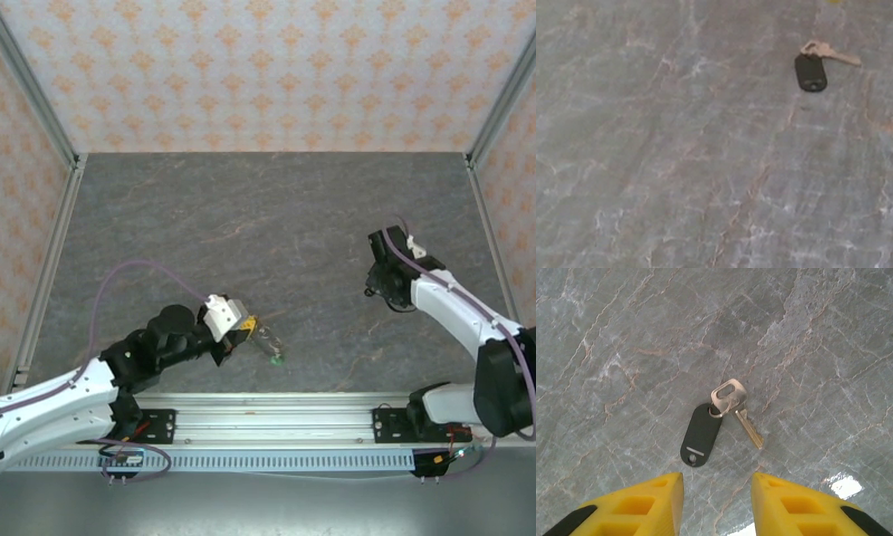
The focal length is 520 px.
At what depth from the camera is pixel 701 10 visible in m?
0.51

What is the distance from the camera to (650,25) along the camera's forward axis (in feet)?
1.62

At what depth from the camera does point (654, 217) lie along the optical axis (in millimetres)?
320

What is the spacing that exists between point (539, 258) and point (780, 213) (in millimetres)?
143

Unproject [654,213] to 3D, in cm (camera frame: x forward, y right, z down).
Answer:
(32.3, -3.6, 4.9)

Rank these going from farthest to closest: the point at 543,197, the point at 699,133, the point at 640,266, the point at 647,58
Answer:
the point at 647,58
the point at 699,133
the point at 543,197
the point at 640,266

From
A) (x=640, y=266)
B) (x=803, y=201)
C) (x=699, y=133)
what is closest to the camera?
(x=640, y=266)

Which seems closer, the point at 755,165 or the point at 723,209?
the point at 723,209

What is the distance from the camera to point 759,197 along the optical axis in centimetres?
32.3

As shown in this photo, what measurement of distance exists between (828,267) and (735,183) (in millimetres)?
87

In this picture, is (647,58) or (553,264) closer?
(553,264)

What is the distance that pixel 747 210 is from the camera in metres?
0.32

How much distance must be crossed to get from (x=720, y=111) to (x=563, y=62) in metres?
0.15

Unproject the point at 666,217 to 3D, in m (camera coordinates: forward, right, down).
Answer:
(0.319, -0.029, 0.051)

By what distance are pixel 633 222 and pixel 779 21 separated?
251mm

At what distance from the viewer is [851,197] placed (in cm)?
31.5

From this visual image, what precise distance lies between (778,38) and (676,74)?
97mm

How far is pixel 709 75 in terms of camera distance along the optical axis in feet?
1.41

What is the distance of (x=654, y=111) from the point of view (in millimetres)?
400

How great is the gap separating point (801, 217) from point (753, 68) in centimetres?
16.1

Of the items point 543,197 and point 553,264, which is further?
point 543,197

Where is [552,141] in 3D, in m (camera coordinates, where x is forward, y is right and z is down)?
(0.384, -0.113, 0.006)

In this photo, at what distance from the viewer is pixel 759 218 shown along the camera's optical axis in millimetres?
311
